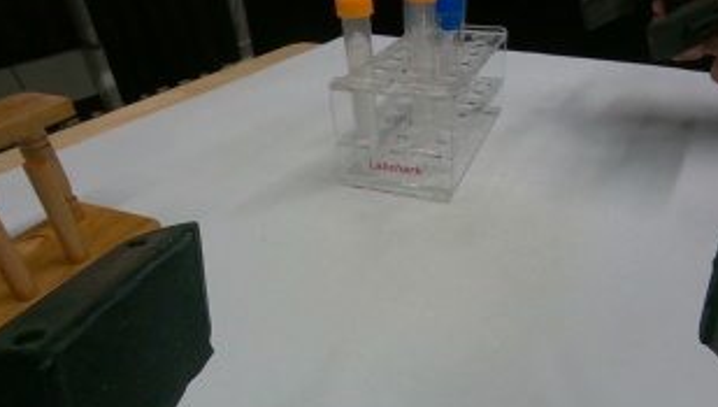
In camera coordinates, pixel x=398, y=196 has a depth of 33 centimeters.
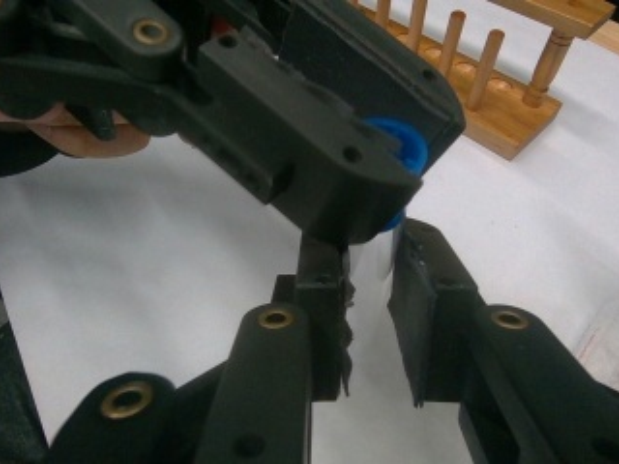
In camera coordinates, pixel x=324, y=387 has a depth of 8 centimeters.
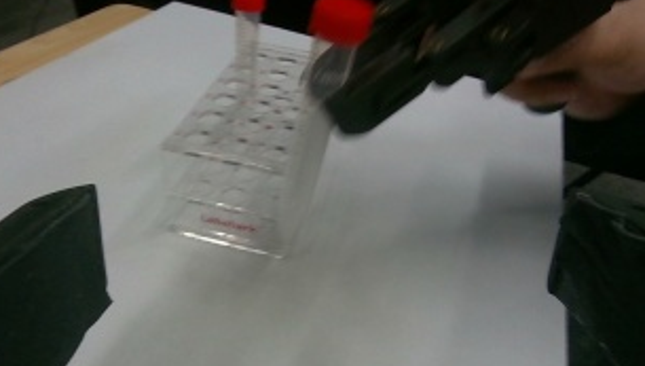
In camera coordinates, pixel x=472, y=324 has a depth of 28 centimeters.
